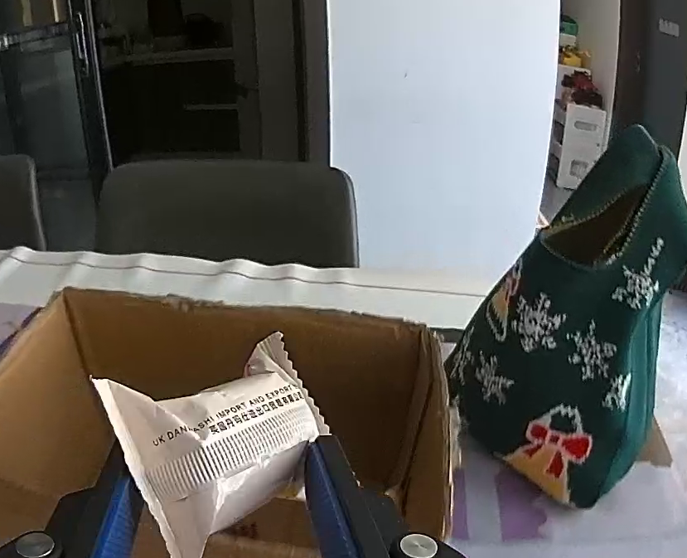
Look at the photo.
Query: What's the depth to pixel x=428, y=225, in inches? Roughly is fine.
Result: 56 in
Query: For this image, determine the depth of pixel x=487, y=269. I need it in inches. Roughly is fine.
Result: 59 in
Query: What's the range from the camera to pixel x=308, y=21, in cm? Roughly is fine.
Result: 117 cm
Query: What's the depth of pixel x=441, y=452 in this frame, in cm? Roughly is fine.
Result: 21 cm
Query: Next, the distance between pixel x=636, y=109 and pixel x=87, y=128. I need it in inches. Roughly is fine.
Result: 124 in
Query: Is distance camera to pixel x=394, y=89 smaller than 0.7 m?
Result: No
